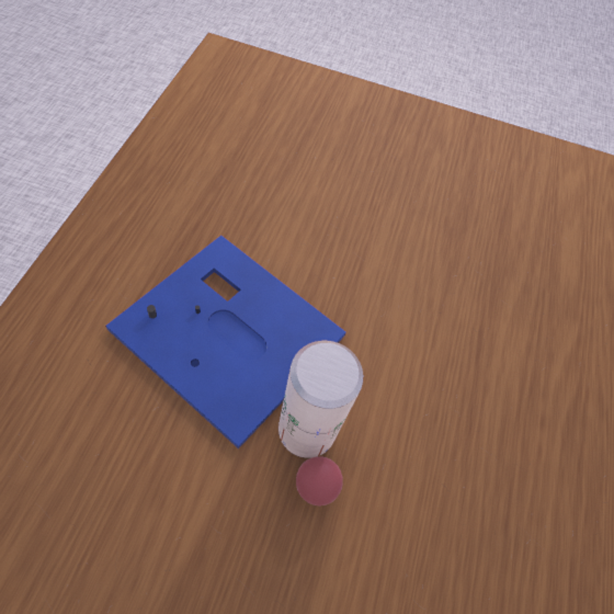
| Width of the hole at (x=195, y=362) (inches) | 0.3in |
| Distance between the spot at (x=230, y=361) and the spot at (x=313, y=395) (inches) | 6.4in |
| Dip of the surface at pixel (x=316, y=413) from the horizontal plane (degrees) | 90 deg |
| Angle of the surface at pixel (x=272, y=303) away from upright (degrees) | 90 deg |
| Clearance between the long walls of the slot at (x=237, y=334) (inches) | 1.2in |
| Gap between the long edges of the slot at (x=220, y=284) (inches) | 0.8in |
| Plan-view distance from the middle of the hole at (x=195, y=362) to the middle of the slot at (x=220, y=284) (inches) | 3.6in |
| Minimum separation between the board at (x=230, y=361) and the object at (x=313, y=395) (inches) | 0.3in |
